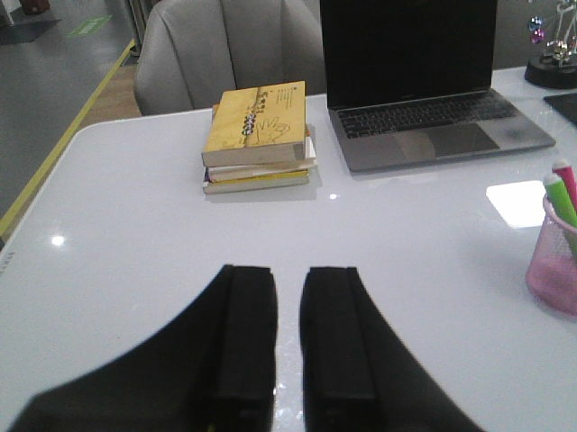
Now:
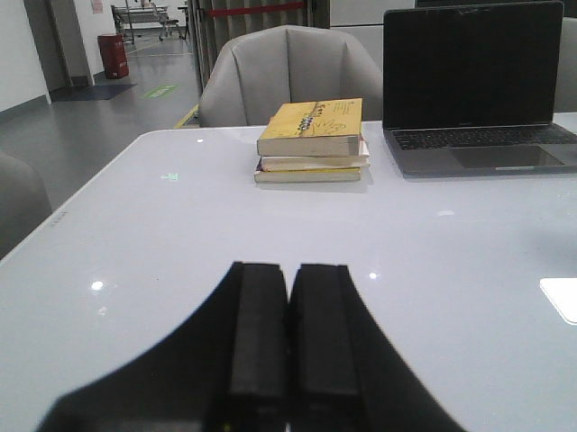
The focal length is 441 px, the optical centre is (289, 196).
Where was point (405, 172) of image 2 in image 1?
[352, 169]
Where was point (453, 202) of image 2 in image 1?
[398, 204]
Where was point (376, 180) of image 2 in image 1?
[324, 180]
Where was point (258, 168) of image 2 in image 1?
[206, 178]
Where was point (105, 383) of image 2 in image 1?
on the gripper
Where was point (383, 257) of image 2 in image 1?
hidden
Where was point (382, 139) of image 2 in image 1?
[328, 123]
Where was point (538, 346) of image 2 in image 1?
[471, 377]
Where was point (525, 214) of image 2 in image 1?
[462, 215]
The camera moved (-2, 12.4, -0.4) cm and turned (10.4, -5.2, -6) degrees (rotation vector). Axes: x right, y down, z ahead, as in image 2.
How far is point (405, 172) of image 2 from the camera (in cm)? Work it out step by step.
Match in image 1: (352, 169)
Lens distortion: small
Without the rotation = (352, 169) rotated by (-10.4, 5.2, 6) degrees = (392, 259)
Parallax in y = 259 − 172 = 87 px
Pixels from centre = 259 − 196 = 63 px
Depth = (focal length × move down − pixels from centre × move ahead) / parallax = (441 × 12.4 − 63 × (-0.4)) / 87 = (5468.4 − (-25.2)) / 87 = 5493.6 / 87 = 63.1 cm
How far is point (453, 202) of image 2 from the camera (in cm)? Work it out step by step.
Match in image 1: (398, 204)
Lens distortion: small
Without the rotation = (398, 204) rotated by (-10.4, 5.2, 6) degrees = (439, 301)
Parallax in y = 301 − 202 = 99 px
Pixels from centre = 301 − 196 = 105 px
Depth = (focal length × move down − pixels from centre × move ahead) / parallax = (441 × 12.4 − 105 × (-0.4)) / 99 = (5468.4 − (-42)) / 99 = 5510.4 / 99 = 55.7 cm
